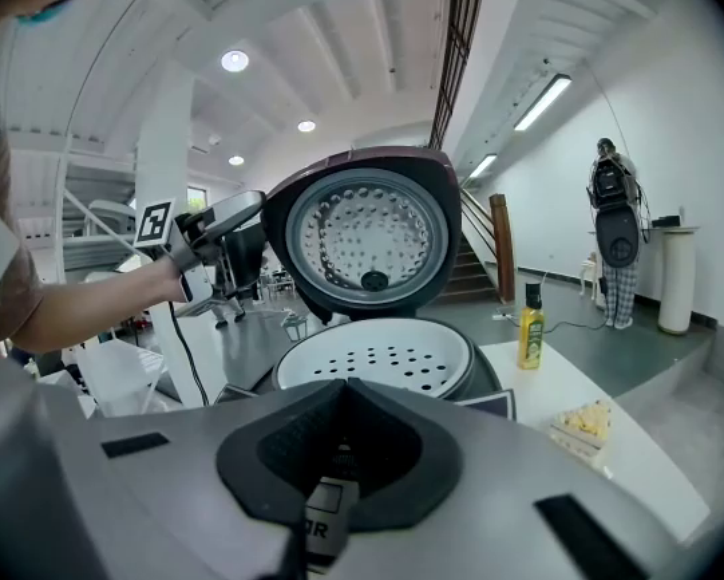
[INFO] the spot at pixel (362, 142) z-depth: 6.11 m
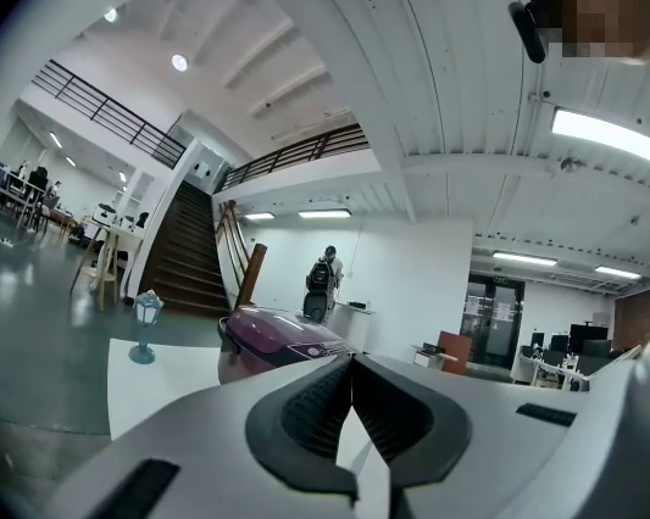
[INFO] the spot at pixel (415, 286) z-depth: 2.62 m
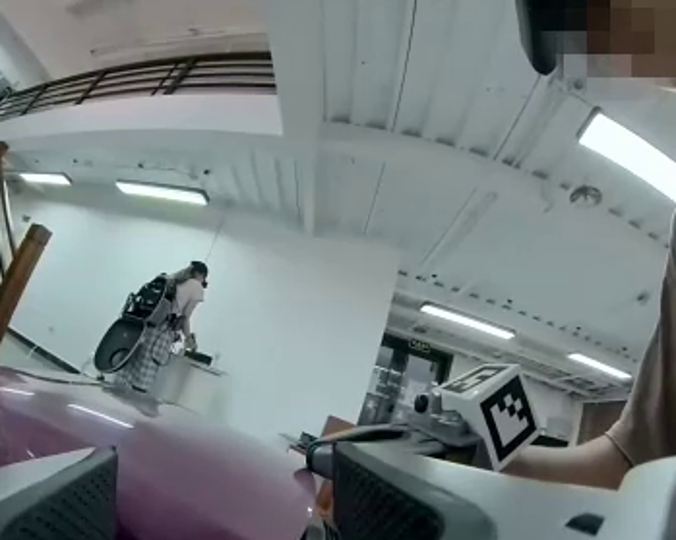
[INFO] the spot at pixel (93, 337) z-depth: 2.43 m
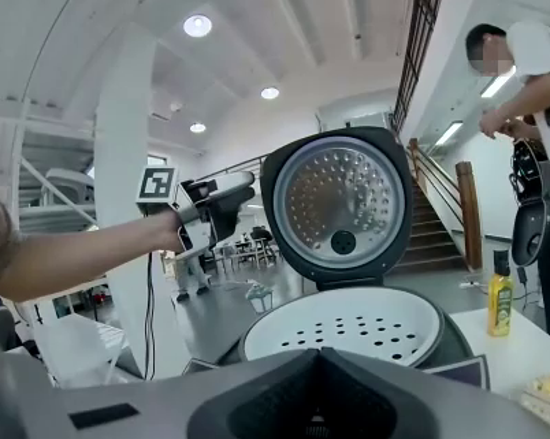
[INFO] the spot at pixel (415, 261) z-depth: 2.21 m
